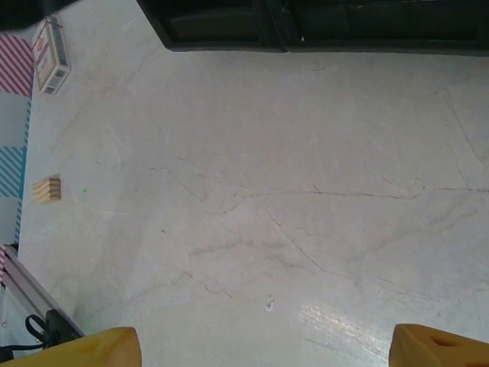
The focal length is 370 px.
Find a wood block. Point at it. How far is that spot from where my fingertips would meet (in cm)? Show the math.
Where the fingertips would meet: pixel (263, 346), depth ≈ 9.3 cm
Wood block: pixel (45, 191), depth ≈ 49.8 cm
Forward = object depth - fingertip depth = 49.8 - 9.3 = 40.5 cm
Right of the fingertips ≈ -28.9 cm
Down from the fingertips ≈ -5.7 cm
Distance = √(forward² + right² + down²) = √(40.5² + (-28.9)² + (-5.7)²) = 50.1 cm
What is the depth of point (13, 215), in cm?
64.7
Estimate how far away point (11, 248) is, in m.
0.64
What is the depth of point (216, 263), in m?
0.31
